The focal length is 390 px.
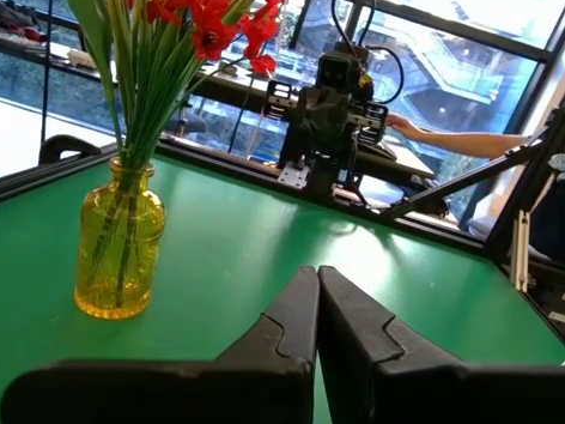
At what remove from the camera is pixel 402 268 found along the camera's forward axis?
60.8 centimetres

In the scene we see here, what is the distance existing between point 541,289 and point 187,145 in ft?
2.618

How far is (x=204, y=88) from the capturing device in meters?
1.123

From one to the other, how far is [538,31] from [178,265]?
3.854 m

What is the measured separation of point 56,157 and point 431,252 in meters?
0.662

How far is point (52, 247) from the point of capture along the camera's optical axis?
40.0cm

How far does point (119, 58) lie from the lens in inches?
10.63

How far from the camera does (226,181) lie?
0.744 m

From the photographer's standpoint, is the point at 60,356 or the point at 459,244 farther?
the point at 459,244

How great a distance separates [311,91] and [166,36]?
0.375 m

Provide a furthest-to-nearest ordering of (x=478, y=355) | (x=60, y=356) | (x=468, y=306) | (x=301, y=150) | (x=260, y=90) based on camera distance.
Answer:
(x=260, y=90)
(x=301, y=150)
(x=468, y=306)
(x=478, y=355)
(x=60, y=356)

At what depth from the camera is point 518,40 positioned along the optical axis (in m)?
3.194

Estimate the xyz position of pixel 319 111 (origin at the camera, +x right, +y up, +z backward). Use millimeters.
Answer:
(54, 148, -575)

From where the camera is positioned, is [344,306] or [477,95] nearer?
[344,306]

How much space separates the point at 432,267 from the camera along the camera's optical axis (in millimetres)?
650

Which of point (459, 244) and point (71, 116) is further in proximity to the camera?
point (71, 116)

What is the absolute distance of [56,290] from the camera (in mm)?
346

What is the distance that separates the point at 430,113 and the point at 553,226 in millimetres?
2850

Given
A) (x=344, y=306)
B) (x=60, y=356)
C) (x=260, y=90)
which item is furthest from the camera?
(x=260, y=90)

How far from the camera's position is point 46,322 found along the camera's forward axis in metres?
0.308

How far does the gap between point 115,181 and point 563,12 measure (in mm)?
4022

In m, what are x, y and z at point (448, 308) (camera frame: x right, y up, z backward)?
(0.229, -0.133, -0.533)

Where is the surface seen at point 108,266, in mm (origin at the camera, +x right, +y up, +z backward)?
(-140, -44, -311)
